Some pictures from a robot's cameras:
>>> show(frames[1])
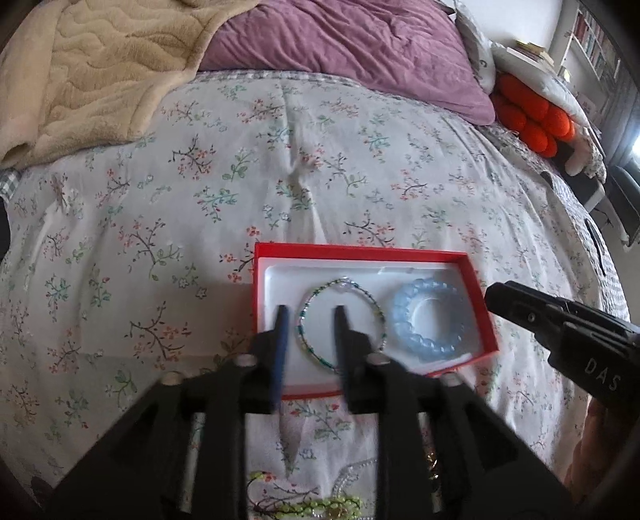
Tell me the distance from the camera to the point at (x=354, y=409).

6.6 centimetres

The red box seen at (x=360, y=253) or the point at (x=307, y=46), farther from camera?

The point at (x=307, y=46)

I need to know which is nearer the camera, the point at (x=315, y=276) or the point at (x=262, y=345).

The point at (x=262, y=345)

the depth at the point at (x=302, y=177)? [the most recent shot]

25.3 centimetres

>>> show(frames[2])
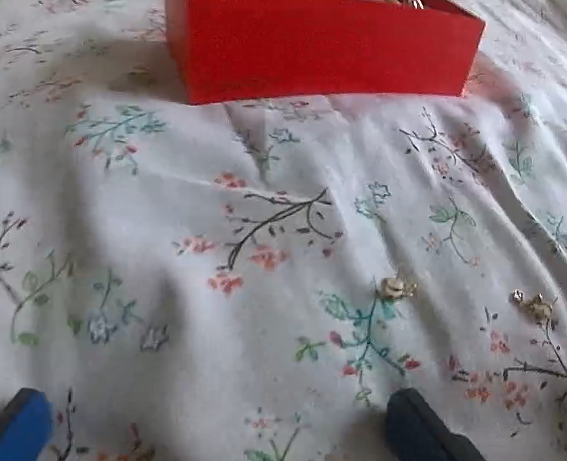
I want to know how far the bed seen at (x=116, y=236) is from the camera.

12.6 centimetres

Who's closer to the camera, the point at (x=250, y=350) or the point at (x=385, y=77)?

The point at (x=250, y=350)

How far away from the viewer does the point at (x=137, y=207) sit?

13.4 centimetres

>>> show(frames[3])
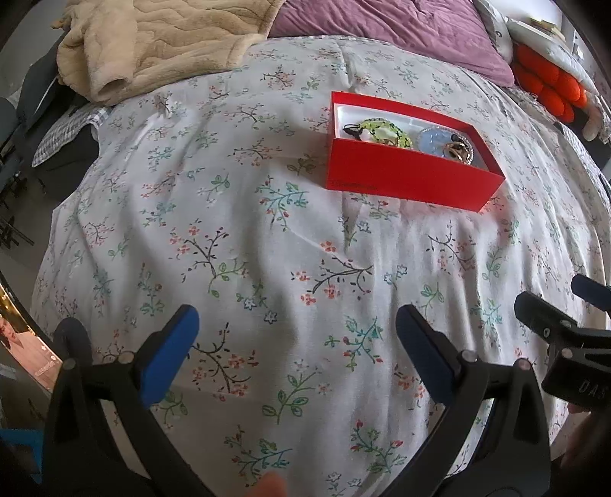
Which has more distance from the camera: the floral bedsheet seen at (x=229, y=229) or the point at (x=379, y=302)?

The floral bedsheet seen at (x=229, y=229)

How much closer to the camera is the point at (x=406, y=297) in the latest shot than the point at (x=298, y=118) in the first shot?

11.3 centimetres

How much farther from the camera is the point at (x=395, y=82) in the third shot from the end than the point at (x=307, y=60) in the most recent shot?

11.7 centimetres

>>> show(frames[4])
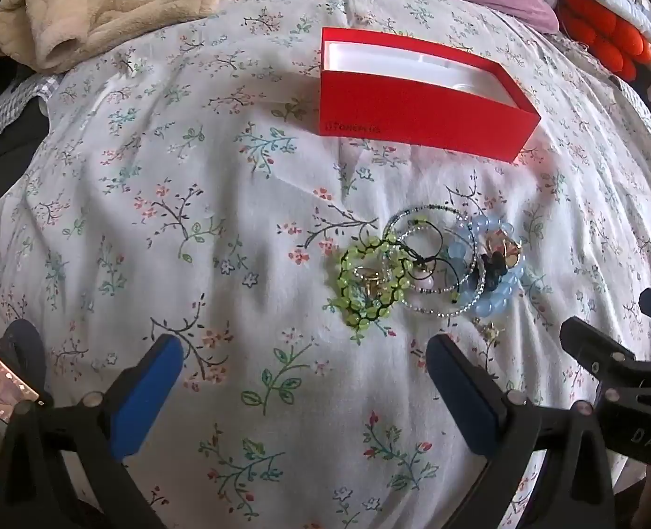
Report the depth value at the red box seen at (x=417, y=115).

18.1 centimetres

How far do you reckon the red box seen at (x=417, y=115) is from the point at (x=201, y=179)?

16.1 centimetres

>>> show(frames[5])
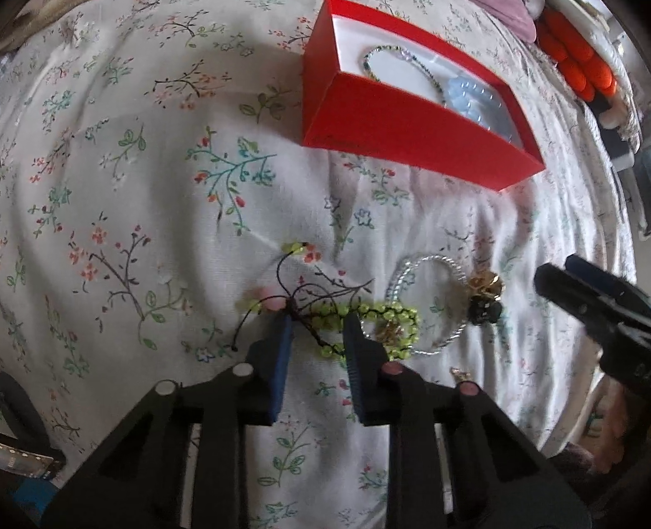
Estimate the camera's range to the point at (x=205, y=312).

10.7 centimetres

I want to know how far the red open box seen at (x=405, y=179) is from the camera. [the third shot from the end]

18.6 centimetres

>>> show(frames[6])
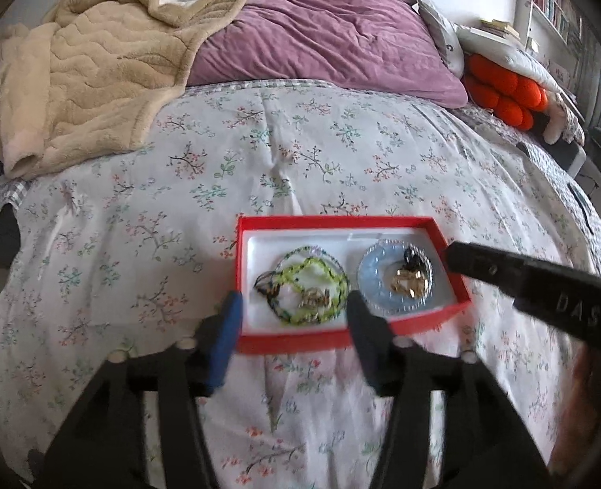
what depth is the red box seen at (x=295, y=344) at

15.2 centimetres

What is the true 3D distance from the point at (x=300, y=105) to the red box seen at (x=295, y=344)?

34.4 centimetres

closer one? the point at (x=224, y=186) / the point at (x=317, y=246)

The point at (x=317, y=246)

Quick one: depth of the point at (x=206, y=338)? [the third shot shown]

14.7 centimetres

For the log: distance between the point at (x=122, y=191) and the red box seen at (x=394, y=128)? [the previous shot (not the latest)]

14.8 centimetres

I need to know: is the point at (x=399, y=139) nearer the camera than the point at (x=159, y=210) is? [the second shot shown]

No

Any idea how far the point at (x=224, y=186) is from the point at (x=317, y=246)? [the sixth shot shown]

14.9 centimetres

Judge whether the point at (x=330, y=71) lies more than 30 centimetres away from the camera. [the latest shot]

Yes

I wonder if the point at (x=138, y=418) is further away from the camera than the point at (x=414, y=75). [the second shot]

No

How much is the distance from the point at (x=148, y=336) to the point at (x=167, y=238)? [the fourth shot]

6.4 centimetres

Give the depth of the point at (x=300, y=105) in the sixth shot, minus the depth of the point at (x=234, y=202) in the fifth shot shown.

22.9 centimetres

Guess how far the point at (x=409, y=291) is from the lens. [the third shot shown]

16.3 centimetres

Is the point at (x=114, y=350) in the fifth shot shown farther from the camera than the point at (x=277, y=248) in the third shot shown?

No

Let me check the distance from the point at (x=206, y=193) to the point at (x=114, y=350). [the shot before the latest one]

9.3 centimetres

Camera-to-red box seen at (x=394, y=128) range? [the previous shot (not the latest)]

11.6 centimetres

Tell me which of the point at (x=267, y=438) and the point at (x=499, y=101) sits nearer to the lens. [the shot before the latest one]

The point at (x=267, y=438)

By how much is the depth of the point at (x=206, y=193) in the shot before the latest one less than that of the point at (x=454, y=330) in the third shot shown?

3.5 centimetres

